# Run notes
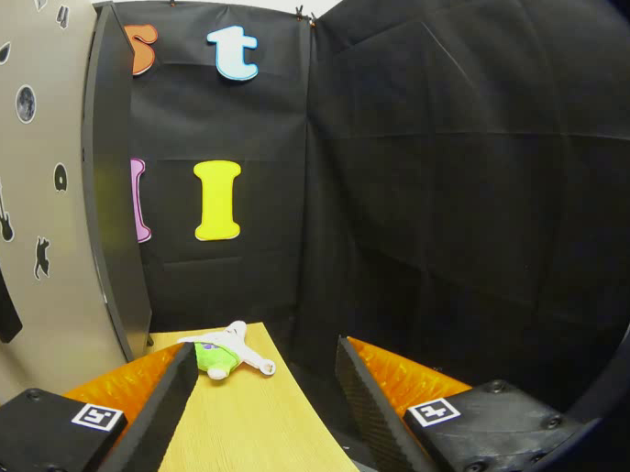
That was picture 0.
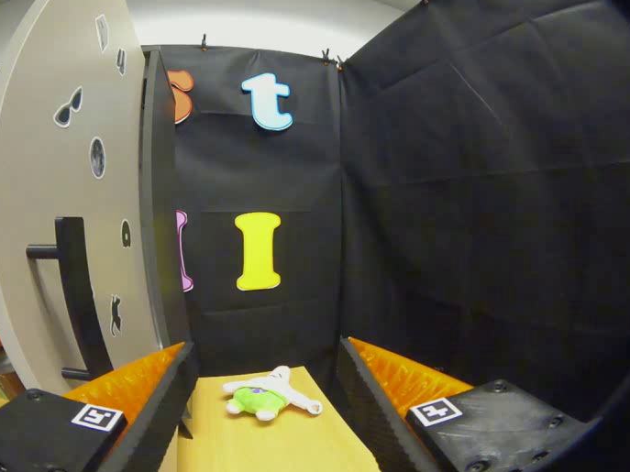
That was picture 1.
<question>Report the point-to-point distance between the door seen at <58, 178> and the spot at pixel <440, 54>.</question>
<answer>approx. 0.799 m</answer>
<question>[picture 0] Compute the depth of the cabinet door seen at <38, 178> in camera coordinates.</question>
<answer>approx. 0.200 m</answer>
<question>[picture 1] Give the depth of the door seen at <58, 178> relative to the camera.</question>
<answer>approx. 0.139 m</answer>
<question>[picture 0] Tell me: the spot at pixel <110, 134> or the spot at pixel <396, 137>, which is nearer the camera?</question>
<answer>the spot at pixel <110, 134></answer>
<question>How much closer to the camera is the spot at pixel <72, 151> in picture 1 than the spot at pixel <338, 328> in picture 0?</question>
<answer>0.809 m</answer>
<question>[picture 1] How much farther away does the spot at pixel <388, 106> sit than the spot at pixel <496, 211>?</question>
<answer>approx. 0.260 m</answer>
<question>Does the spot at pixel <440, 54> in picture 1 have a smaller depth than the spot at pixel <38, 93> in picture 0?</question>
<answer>no</answer>
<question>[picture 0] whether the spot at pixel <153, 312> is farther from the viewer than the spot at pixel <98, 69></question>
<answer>yes</answer>
